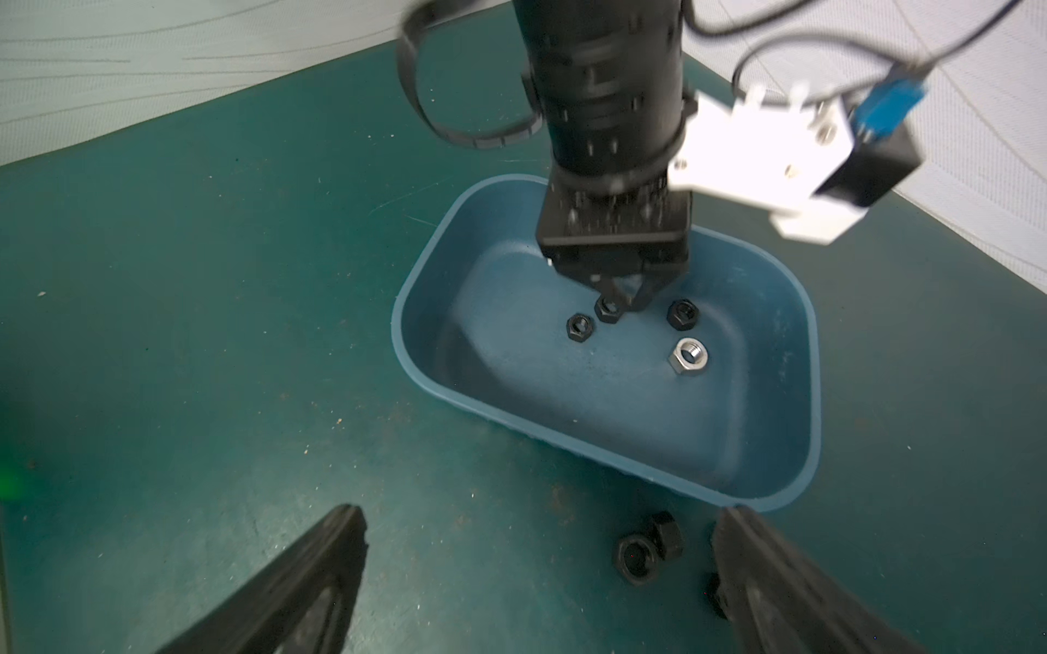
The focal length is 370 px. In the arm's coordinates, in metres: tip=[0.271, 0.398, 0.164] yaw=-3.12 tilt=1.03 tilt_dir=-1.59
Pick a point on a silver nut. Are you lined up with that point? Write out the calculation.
Silver nut: at (690, 356)
Going straight down, the gripper lands at: (516, 552)
Gap right in the picture ≈ 0.128 m
Gap up in the picture ≈ 0.121 m
Picture right, in the arm's axes = (cos(yaw), sin(yaw)) = (cos(-3.12), sin(-3.12)) = (-1.000, -0.022)
Picture up, in the arm's axes = (-sin(yaw), cos(yaw)) = (0.022, -1.000)
Move = gap right × picture right + gap up × picture up = 0.128 × (-1.000, -0.022) + 0.121 × (0.022, -1.000) = (-0.125, -0.124) m
Target = tip + move = (0.271, 0.398) + (-0.125, -0.124) = (0.146, 0.274) m
Length of the move = √((-0.125)² + (-0.124)²) = 0.176 m
Lined up (within 0.02 m)? 0.176 ≥ 0.02, so no
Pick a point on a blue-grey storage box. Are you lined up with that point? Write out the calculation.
Blue-grey storage box: at (408, 339)
Going straight down, the gripper lands at: (516, 552)
Gap right in the picture ≈ -0.071 m
Gap up in the picture ≈ 0.101 m
Picture right, in the arm's axes = (cos(yaw), sin(yaw)) = (cos(-3.12), sin(-3.12)) = (-1.000, -0.022)
Picture up, in the arm's axes = (-sin(yaw), cos(yaw)) = (0.022, -1.000)
Move = gap right × picture right + gap up × picture up = -0.071 × (-1.000, -0.022) + 0.101 × (0.022, -1.000) = (0.073, -0.099) m
Target = tip + move = (0.271, 0.398) + (0.073, -0.099) = (0.344, 0.299) m
Length of the move = √(0.073² + (-0.099)²) = 0.123 m
Lined up (within 0.02 m)? 0.123 ≥ 0.02, so no
